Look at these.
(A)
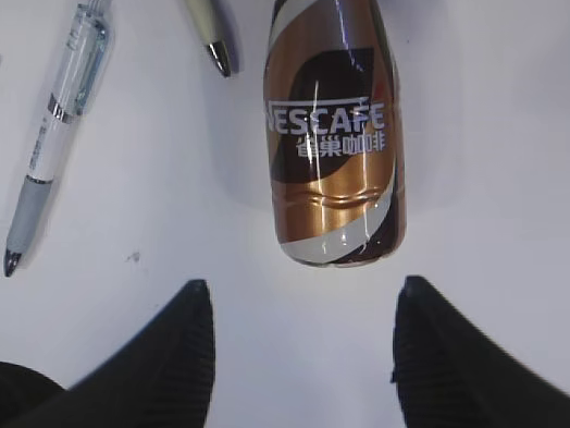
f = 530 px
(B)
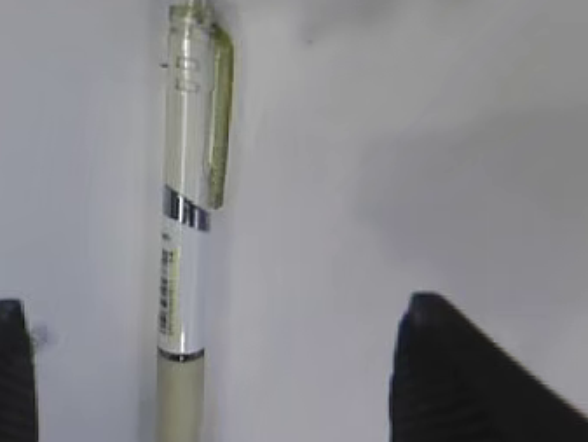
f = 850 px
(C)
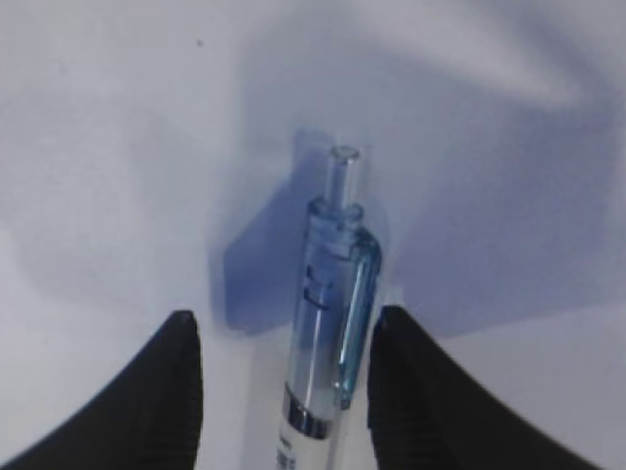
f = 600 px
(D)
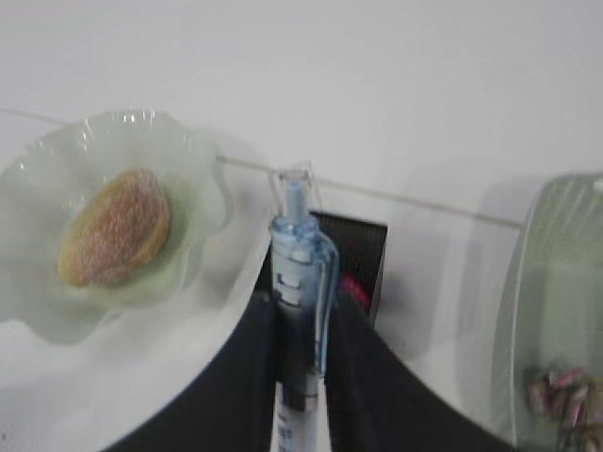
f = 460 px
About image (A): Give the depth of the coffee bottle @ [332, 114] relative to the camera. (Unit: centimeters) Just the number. 19.8
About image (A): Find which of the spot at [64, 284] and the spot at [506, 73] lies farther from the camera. spot at [64, 284]
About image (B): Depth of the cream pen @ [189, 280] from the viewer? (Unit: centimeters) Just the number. 20.9
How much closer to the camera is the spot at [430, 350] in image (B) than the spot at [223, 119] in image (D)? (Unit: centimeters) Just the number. 41.0
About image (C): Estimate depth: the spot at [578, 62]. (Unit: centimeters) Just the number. 10.5
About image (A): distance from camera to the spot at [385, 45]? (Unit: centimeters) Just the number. 20.4
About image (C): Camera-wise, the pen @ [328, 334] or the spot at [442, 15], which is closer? spot at [442, 15]
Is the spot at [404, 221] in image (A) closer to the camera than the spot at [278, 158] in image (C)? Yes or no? no
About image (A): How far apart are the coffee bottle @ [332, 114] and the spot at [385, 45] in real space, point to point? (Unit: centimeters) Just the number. 3.7
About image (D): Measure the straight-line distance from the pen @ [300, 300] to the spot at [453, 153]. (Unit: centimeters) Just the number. 38.5
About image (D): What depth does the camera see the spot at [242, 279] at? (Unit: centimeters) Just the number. 40.6
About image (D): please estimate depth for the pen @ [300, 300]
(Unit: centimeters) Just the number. 10.6
